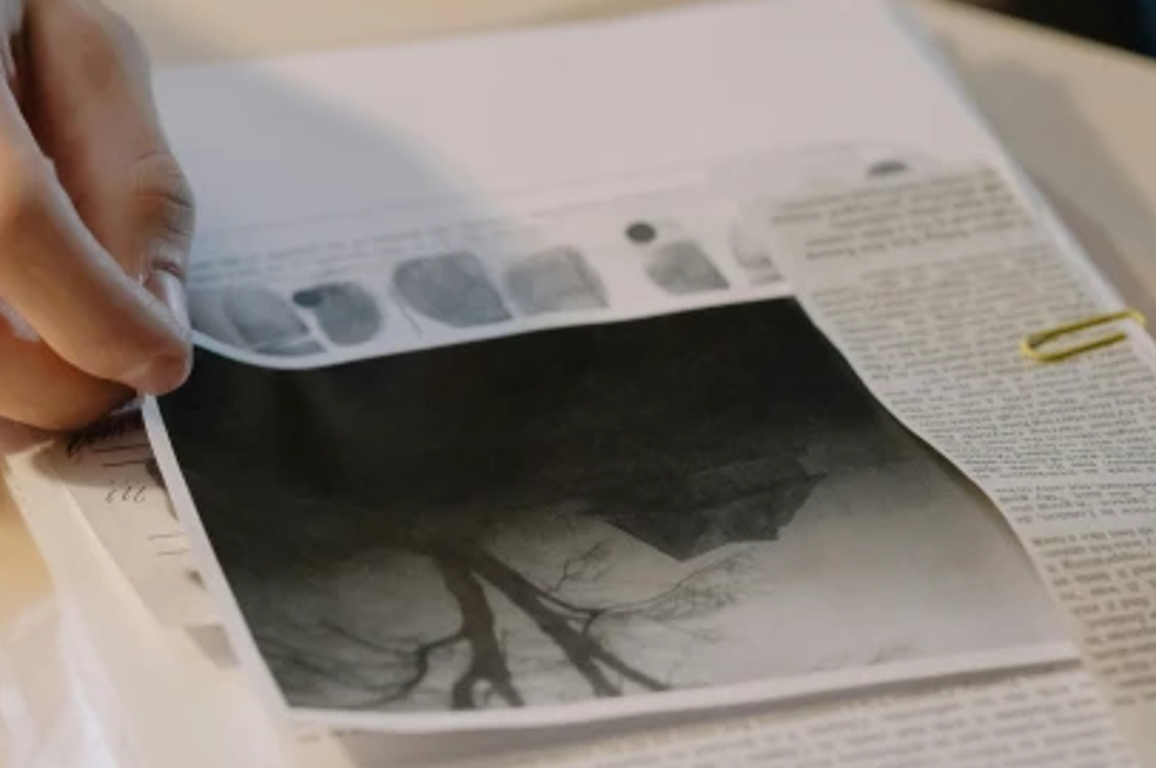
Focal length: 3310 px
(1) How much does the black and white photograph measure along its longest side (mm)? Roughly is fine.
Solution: 145 millimeters
